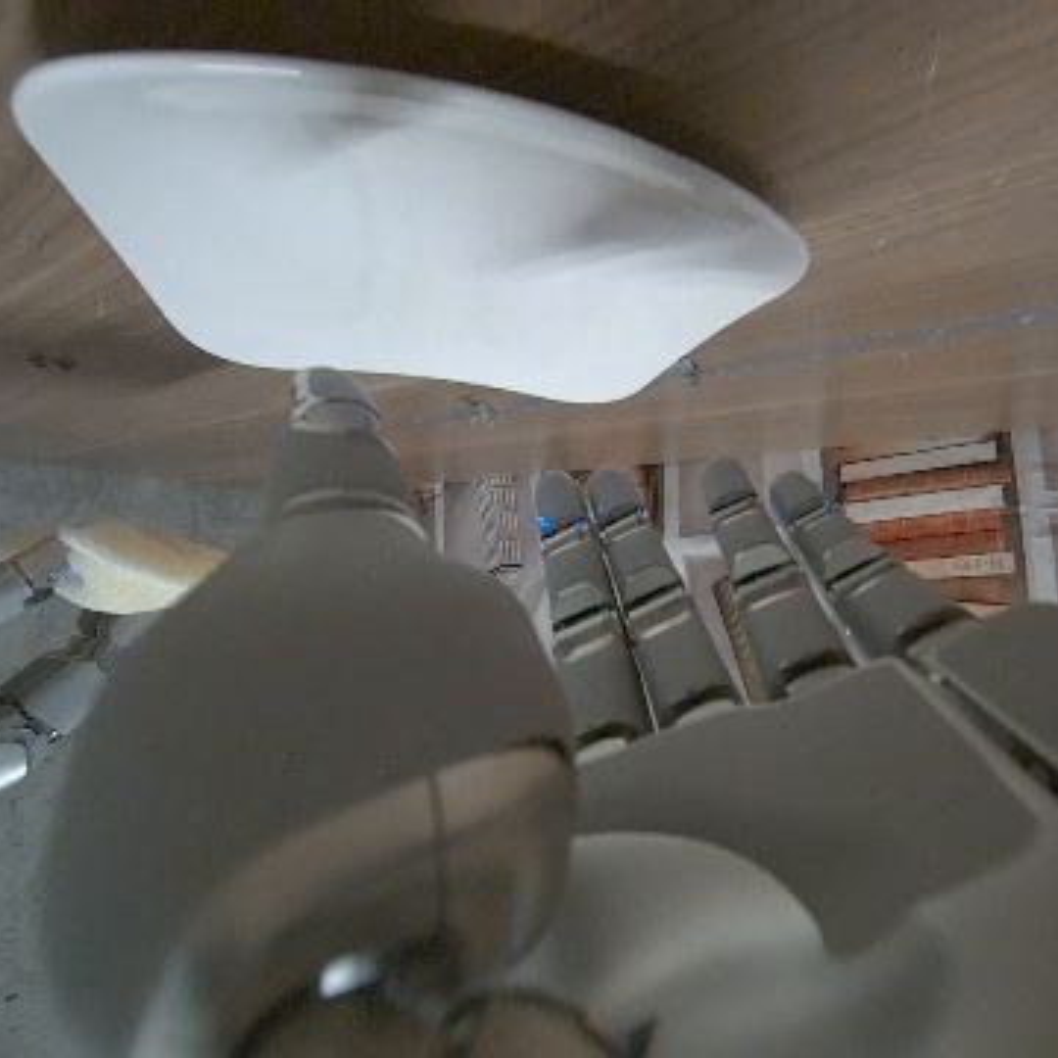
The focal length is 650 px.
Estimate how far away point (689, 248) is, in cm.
20.0
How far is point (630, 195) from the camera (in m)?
0.172
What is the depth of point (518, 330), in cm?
26.6
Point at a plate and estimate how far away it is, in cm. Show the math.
Location: (401, 218)
Edge pixels: (65, 188), (803, 273)
Apparent span = √((803 - 65)² + (273 - 188)²) = 743 px
Actual span ≈ 20.8 cm
Distance from the camera = focal length · actual span / apparent span = 650 · 20.8 / 743 = 18.2 cm
